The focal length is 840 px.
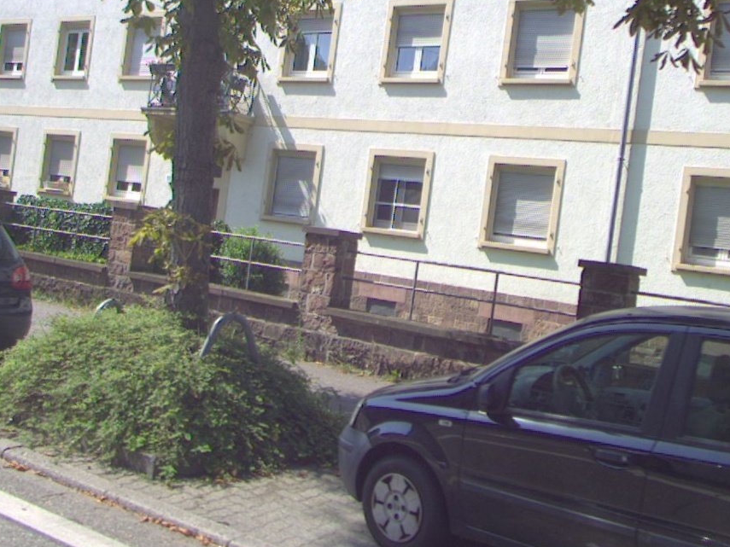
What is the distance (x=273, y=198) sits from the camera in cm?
1895

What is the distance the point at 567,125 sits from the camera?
15169 millimetres

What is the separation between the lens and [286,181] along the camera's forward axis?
1883cm

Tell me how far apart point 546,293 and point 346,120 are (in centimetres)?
568

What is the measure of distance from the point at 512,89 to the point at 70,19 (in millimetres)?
13358

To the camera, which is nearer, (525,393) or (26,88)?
(525,393)

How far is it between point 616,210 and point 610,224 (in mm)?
278

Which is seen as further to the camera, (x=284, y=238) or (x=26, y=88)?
(x=26, y=88)

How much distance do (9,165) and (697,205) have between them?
18723 millimetres

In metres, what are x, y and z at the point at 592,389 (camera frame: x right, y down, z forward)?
(1.47, 0.72, 5.42)

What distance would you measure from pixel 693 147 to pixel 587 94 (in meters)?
2.11

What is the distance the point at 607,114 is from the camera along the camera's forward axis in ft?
48.5

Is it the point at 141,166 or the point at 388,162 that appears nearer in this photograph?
the point at 388,162

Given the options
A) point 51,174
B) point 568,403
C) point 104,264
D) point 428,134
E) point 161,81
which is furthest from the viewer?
point 51,174

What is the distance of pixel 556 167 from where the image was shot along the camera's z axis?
50.1 feet

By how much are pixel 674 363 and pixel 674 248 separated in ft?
35.8

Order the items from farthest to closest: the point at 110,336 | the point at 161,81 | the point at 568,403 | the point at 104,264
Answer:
the point at 161,81, the point at 104,264, the point at 110,336, the point at 568,403

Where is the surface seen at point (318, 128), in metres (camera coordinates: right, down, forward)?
(-0.98, -3.03, 18.18)

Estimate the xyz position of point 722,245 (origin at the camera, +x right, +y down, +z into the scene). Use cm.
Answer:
(592, -45, 1380)

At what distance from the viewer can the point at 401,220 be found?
17197 millimetres

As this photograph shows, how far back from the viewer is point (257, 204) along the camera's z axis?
19.0 metres

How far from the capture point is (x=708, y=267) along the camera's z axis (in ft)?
45.7

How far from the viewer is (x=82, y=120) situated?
882 inches
